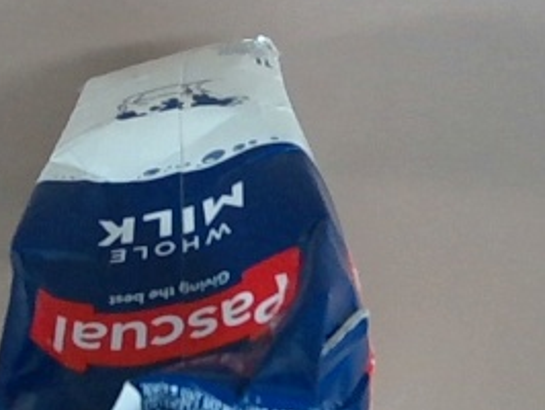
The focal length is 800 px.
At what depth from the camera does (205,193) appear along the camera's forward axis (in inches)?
7.05

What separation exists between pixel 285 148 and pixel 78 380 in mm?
85

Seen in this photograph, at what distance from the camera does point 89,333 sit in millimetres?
142

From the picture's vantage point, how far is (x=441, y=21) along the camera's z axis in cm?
42.2

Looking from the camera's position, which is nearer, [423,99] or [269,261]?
[269,261]

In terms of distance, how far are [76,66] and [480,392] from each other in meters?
0.321

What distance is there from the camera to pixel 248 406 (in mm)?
127

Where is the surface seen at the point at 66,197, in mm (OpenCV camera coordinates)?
(-49, -2, 184)

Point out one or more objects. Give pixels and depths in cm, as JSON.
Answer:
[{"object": "milk", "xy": [183, 290], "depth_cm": 15.1}]

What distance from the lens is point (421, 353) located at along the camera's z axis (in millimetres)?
502

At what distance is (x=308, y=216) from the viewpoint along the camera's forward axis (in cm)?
17.1

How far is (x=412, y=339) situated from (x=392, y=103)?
0.152m

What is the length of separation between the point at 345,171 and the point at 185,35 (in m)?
0.117

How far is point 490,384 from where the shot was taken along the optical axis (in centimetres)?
51.3

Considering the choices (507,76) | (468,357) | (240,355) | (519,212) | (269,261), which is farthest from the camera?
(468,357)

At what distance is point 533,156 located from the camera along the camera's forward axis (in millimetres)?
454

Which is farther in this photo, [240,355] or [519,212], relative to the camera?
[519,212]

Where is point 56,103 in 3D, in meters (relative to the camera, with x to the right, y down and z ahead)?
(-0.119, -0.056, 0.429)
